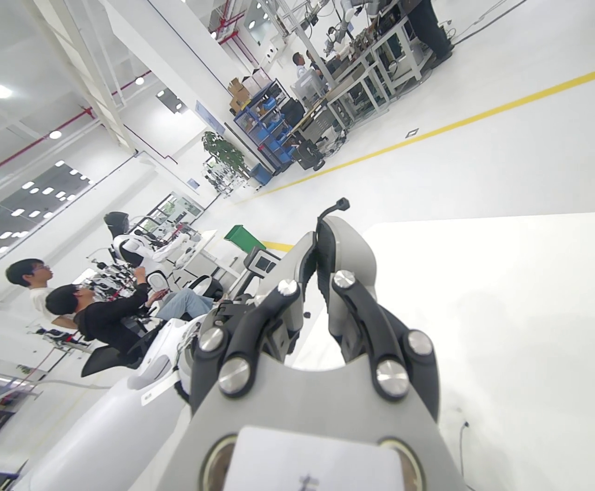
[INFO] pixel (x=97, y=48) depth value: 420 cm
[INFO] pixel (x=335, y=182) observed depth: 271 cm
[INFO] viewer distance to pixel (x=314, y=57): 362 cm
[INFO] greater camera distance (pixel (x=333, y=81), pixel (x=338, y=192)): Pixel (x=333, y=81)
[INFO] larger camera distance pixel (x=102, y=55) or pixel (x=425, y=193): Pixel (x=102, y=55)
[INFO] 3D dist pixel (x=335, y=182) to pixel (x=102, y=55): 596 cm
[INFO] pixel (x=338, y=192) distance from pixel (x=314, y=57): 282 cm
